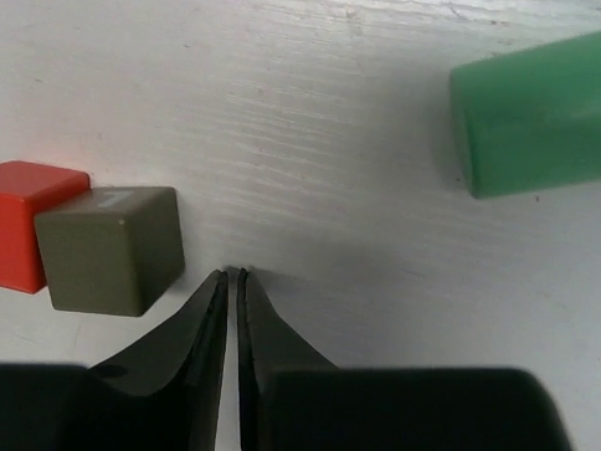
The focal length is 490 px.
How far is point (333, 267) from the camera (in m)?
0.141
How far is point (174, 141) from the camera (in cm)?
14.2
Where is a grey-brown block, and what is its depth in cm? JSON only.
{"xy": [111, 244], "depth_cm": 12.3}
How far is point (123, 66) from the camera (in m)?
0.138
